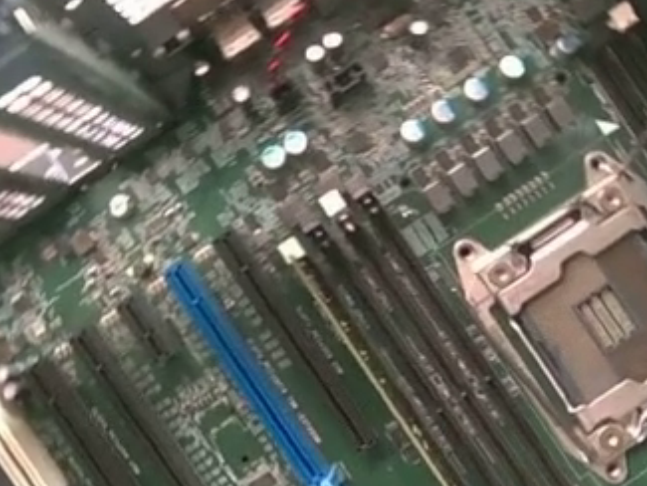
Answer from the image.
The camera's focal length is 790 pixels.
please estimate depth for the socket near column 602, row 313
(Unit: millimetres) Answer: Approx. 269 mm
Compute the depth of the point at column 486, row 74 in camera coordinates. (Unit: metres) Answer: Approx. 0.276 m
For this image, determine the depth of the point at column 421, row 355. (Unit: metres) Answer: Approx. 0.276 m
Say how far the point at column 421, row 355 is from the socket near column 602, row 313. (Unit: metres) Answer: Approx. 0.066 m
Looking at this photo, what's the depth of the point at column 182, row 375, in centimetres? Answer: Approx. 28.6 cm
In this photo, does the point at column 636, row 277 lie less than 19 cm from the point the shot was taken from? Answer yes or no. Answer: No
